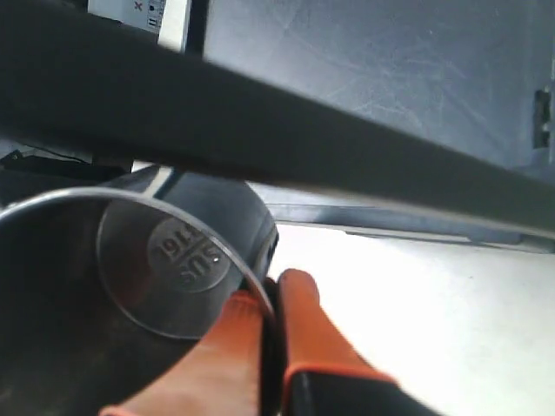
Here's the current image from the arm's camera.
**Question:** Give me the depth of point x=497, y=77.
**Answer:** 5.0 inches

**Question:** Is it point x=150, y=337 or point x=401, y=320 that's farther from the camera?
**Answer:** Point x=401, y=320

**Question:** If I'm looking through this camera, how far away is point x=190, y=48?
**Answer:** 10.8 inches

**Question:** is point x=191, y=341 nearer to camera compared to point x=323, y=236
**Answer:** Yes

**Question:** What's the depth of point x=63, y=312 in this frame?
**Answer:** 5.3 inches

